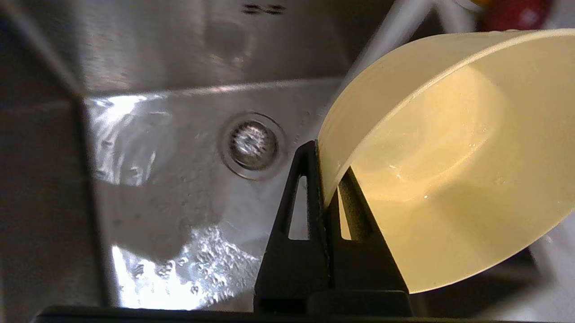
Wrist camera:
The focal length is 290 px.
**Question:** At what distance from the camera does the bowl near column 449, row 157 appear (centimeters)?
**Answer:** 17 cm from the camera.

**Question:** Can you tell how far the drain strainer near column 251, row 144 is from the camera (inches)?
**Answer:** Approximately 20 in.

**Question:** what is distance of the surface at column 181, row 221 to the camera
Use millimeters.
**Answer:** 434 mm.

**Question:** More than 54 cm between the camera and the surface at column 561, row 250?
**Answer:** nope

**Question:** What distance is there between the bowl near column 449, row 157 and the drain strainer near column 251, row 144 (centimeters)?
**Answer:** About 37 cm apart.

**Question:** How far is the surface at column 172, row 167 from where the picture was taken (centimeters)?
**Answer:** About 45 cm from the camera.

